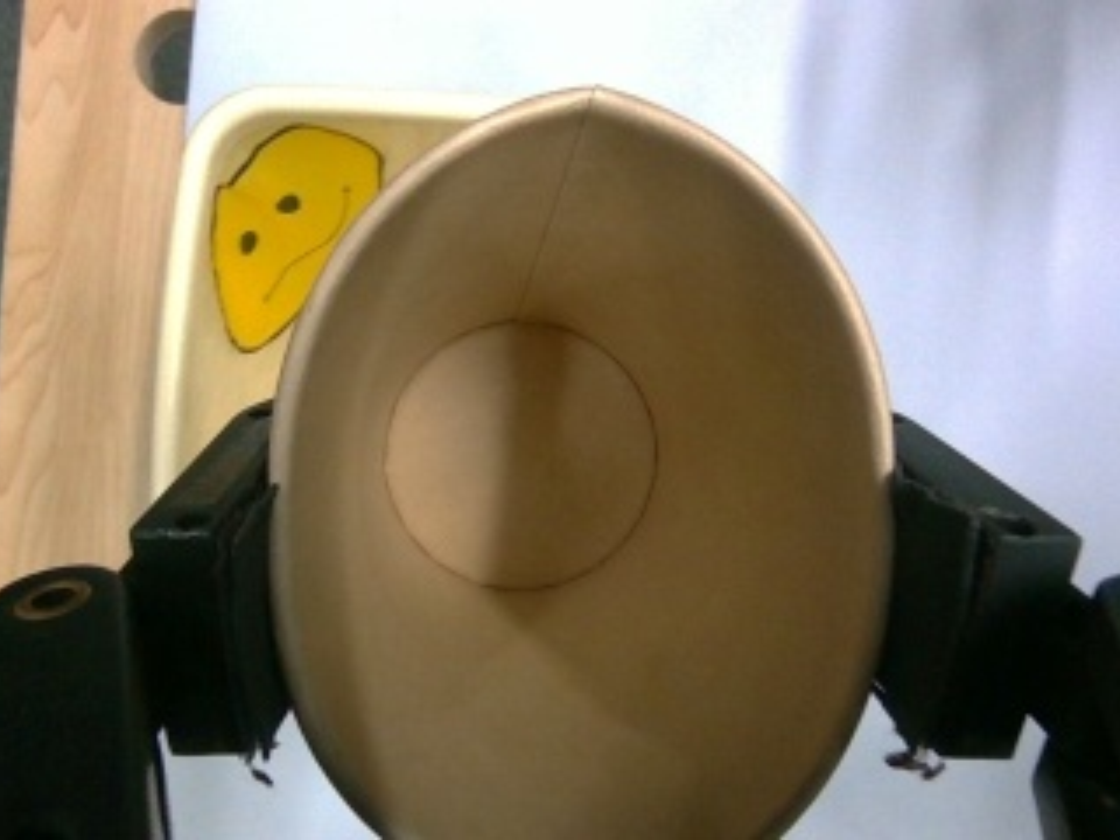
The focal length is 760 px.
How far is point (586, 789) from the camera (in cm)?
9.0
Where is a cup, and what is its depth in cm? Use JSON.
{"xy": [575, 526], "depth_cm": 15.2}
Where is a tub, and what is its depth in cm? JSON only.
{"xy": [183, 316], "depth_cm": 22.3}
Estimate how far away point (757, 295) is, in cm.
8.8
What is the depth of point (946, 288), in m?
0.369
